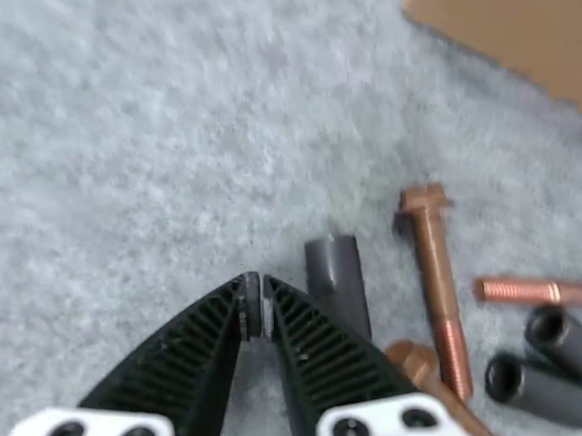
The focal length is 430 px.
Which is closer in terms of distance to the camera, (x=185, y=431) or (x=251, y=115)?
(x=185, y=431)

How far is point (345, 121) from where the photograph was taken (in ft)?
0.493

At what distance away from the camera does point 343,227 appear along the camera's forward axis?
14.5 centimetres

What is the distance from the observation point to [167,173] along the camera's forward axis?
0.131 m

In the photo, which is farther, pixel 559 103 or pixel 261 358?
pixel 559 103

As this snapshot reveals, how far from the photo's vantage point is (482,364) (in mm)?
151

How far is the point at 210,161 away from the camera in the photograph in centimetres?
13.5

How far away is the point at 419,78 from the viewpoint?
161 mm

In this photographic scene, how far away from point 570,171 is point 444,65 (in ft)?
0.214

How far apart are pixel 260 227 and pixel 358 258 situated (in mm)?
32

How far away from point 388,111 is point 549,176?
2.73 inches

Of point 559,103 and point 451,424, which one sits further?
point 559,103

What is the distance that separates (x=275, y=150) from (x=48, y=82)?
0.071m

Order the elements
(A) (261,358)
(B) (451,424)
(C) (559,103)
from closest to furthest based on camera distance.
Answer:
(B) (451,424) < (A) (261,358) < (C) (559,103)

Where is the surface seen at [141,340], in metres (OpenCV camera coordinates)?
(-0.043, 0.035, 0.123)

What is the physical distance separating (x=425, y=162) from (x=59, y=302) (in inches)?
4.97

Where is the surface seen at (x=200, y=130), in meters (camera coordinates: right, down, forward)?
(-0.029, -0.028, 0.136)

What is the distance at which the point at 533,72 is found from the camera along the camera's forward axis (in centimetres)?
17.2

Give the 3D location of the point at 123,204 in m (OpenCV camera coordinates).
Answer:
(-0.050, -0.004, 0.126)

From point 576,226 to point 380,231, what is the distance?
0.268 ft

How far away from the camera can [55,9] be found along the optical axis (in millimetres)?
129

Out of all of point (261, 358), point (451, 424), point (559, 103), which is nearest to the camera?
point (451, 424)

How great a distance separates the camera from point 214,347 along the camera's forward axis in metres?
0.098
